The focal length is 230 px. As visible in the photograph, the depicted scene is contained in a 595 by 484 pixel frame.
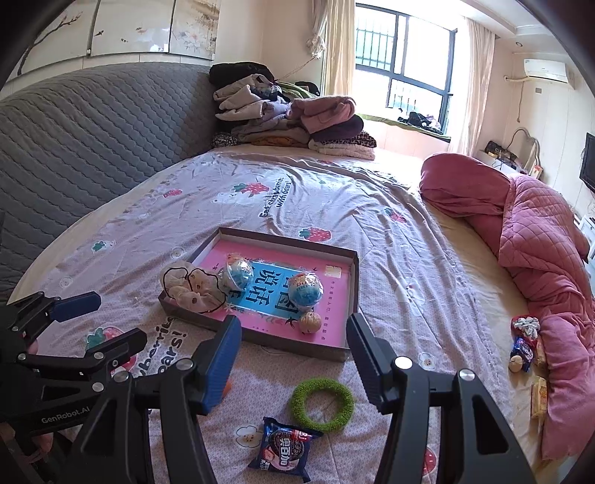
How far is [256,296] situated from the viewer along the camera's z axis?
0.373 m

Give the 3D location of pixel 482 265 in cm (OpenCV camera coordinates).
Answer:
(54.2, 1.4, 49.5)

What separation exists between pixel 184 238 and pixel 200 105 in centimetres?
107.4

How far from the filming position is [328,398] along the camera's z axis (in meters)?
0.247

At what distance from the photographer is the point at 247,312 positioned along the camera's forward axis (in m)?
0.345

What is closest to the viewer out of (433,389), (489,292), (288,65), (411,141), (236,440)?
(433,389)

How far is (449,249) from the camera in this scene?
0.524m

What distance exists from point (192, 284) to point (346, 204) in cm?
48.5

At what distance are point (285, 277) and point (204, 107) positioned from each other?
1.277 m

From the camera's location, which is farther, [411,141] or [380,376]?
[411,141]

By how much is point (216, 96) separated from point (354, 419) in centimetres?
163.9

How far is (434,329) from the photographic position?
1.090 ft

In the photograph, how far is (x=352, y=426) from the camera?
0.710ft

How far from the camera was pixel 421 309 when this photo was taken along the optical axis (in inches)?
14.45

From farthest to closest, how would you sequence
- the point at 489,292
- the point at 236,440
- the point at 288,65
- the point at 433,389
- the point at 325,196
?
1. the point at 288,65
2. the point at 325,196
3. the point at 489,292
4. the point at 236,440
5. the point at 433,389

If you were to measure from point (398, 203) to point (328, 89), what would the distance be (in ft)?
7.012

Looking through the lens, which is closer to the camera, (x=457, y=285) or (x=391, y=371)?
(x=391, y=371)

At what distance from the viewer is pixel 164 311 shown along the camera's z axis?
1.077 ft

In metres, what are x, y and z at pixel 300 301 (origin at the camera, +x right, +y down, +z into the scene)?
(0.008, 0.059, 0.329)

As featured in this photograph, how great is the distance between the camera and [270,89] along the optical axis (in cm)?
118.0

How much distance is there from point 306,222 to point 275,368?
38.1 centimetres

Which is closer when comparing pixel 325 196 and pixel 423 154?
pixel 325 196

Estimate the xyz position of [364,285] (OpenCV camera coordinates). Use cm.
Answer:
(13.0, 4.7, 41.5)
